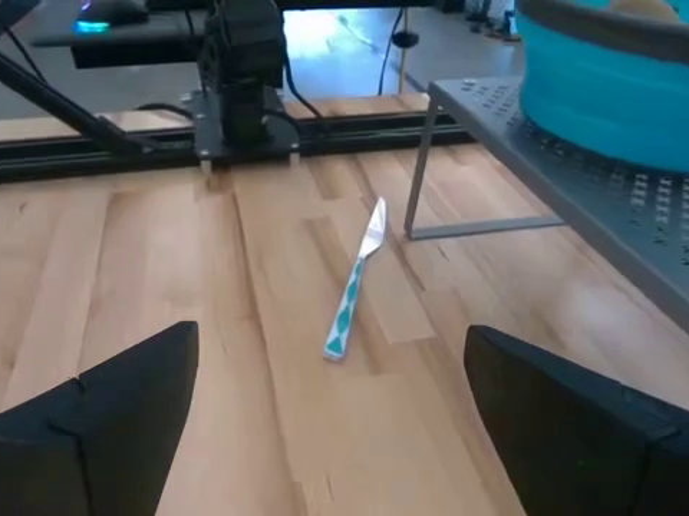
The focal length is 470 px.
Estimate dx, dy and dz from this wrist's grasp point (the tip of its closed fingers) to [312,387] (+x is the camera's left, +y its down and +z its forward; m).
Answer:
(0.023, 0.073, 0.219)

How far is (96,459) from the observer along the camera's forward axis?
60mm

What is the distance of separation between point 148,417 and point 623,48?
0.816 feet

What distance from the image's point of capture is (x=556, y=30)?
246 millimetres

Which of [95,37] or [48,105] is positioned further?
[95,37]

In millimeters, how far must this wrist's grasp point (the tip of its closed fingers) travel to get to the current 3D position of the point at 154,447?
47

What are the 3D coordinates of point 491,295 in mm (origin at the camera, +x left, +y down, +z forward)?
(-126, 33, 418)

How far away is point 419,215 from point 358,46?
2.952 metres

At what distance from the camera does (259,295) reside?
1.287 feet

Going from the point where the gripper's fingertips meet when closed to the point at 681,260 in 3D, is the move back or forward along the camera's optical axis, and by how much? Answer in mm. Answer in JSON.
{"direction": "forward", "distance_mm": 109}

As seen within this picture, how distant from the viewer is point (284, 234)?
46.3cm

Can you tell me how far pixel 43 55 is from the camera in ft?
2.497

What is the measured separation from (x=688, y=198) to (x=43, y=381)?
413mm

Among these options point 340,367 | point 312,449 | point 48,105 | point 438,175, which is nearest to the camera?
point 312,449

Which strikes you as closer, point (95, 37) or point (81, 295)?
point (81, 295)

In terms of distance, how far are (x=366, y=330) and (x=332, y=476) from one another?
0.122m

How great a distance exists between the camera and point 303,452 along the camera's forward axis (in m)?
0.291

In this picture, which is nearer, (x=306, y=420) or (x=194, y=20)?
(x=306, y=420)

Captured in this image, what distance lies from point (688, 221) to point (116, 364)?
0.879 ft

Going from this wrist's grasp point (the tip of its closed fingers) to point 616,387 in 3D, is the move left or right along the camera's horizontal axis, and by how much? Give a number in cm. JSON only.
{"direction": "right", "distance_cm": 4.4}

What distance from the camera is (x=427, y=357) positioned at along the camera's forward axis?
1.178ft

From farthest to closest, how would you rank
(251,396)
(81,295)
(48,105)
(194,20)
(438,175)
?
1. (194,20)
2. (438,175)
3. (48,105)
4. (81,295)
5. (251,396)

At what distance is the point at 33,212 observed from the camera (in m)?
0.457

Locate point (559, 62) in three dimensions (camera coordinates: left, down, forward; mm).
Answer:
(-112, -103, 257)

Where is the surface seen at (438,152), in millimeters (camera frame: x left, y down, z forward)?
(-120, -137, 622)

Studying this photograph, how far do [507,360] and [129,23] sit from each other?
3.004 feet

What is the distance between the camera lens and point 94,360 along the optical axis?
32.6cm
